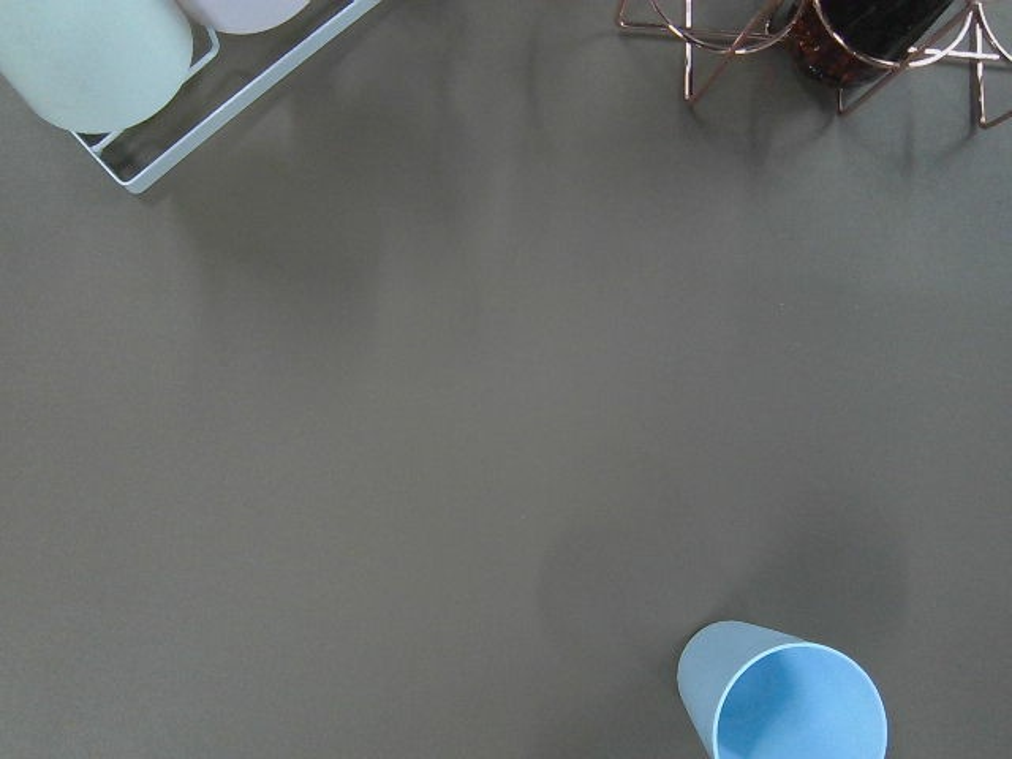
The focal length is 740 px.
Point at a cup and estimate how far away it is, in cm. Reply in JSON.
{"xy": [767, 694], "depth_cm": 38.4}
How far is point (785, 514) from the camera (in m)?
0.40
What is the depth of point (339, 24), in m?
0.39
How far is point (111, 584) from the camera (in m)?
0.37
